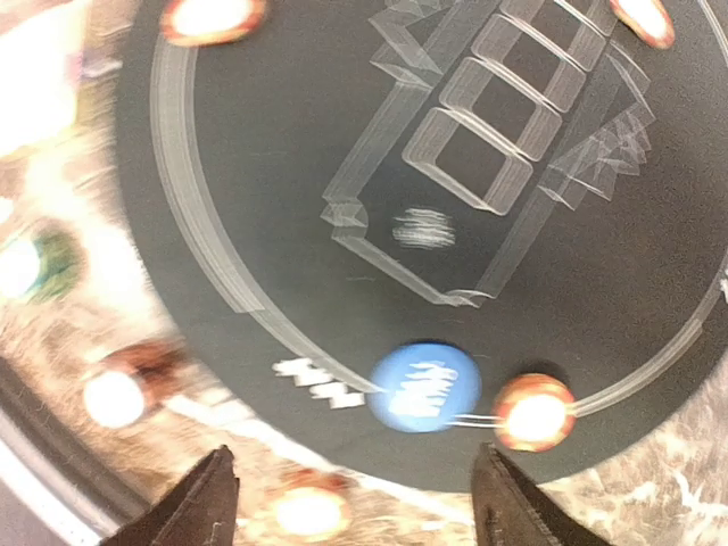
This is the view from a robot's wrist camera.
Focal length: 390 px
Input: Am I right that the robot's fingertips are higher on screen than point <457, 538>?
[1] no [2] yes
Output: [2] yes
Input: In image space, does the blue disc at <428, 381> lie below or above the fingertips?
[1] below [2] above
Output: [2] above
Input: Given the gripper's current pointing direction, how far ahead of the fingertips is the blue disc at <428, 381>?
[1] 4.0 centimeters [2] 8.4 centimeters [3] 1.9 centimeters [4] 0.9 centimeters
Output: [2] 8.4 centimeters
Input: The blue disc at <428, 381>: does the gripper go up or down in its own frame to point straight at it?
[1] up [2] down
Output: [2] down
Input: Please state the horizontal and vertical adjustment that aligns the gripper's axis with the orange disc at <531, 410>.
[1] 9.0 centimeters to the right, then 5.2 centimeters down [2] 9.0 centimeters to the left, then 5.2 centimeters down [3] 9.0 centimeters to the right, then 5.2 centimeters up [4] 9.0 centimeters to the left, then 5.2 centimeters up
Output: [1] 9.0 centimeters to the right, then 5.2 centimeters down
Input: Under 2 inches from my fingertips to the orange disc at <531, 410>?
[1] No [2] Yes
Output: [1] No
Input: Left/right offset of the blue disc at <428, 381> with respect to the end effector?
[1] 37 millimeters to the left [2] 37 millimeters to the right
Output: [2] 37 millimeters to the right
